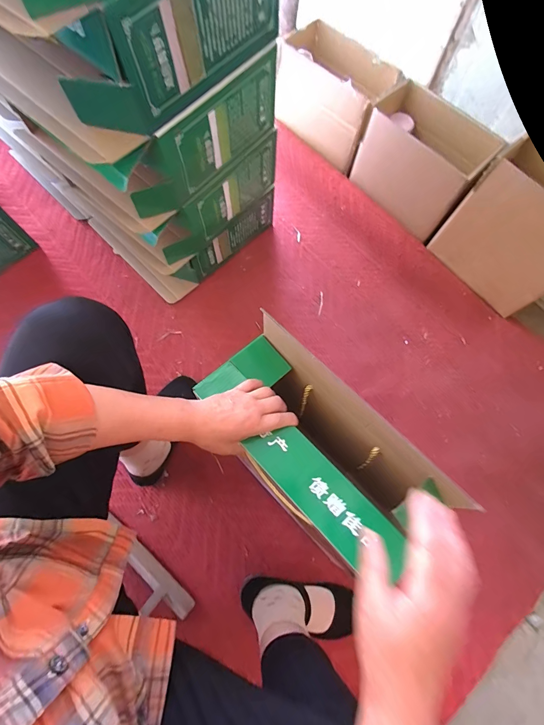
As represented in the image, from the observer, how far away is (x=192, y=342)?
0.81m

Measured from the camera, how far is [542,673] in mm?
646

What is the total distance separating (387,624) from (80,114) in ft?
2.08

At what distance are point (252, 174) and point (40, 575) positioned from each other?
0.73 meters

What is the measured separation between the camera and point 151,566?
651 millimetres

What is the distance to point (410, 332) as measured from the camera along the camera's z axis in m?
0.83

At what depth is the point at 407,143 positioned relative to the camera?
743 millimetres

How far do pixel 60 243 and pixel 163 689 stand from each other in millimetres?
967

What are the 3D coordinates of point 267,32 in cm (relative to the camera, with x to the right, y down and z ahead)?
(-0.6, -48.8, 48.7)

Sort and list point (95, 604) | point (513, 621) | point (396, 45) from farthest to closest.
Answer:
point (396, 45) → point (513, 621) → point (95, 604)

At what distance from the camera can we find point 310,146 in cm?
91.6

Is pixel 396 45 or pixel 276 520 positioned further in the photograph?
pixel 396 45

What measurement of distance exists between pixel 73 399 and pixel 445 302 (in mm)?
828

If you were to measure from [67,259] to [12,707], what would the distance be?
91.9 centimetres

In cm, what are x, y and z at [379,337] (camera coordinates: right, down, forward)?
(27.2, -6.2, 83.4)

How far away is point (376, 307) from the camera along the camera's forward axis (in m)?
0.85

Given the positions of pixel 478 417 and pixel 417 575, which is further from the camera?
pixel 478 417

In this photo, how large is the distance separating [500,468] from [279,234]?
2.603 feet

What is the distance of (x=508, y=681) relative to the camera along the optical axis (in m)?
0.64

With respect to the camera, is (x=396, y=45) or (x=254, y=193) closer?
(x=254, y=193)

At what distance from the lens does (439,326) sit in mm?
823

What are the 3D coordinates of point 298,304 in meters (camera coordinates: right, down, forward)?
(0.068, -0.151, 0.853)

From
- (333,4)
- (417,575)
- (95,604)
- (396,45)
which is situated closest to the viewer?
(417,575)
